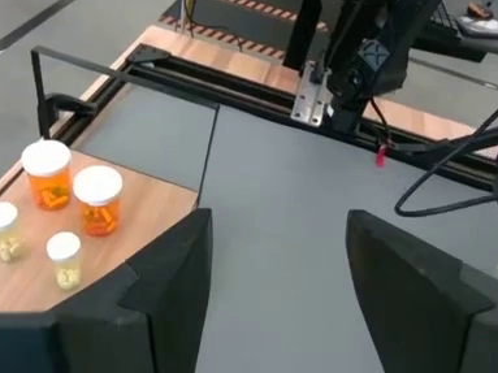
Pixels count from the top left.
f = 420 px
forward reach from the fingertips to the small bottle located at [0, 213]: 23.1 centimeters
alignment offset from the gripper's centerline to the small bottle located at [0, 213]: Left by 22.5 centimeters, down by 12.0 centimeters
